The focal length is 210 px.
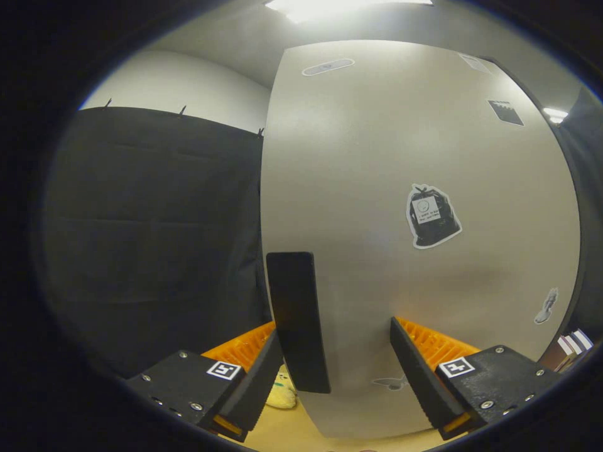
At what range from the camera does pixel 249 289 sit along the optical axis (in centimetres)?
90.5

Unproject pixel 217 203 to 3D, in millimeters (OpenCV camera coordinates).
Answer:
(-416, -128, 942)

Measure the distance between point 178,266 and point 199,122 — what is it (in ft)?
2.842

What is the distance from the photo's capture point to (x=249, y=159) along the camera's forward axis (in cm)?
112.0

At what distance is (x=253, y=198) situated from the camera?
1075 millimetres

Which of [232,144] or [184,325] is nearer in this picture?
[184,325]

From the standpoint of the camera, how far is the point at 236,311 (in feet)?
2.754

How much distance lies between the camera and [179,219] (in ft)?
2.614

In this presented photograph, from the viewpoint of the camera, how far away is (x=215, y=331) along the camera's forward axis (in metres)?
0.750

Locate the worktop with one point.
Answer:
[288, 433]

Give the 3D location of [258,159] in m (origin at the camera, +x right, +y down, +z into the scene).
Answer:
(-0.271, -0.448, 1.158)

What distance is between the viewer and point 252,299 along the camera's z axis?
89.8cm

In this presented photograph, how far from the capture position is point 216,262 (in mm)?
868

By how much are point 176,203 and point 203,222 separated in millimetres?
167

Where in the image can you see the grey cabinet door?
(419, 188)

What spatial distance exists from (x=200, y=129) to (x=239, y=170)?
380 mm

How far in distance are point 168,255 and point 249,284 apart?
0.407 metres

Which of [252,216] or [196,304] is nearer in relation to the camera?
[196,304]
